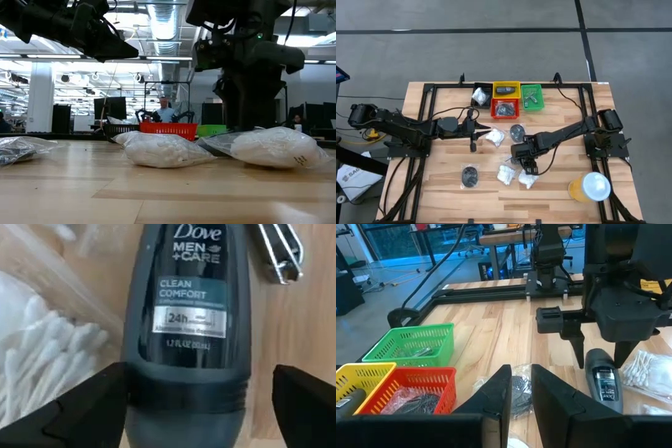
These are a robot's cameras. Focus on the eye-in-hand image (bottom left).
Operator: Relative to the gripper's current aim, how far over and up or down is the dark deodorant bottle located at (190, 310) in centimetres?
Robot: left by 0.5 cm, then up by 2.3 cm
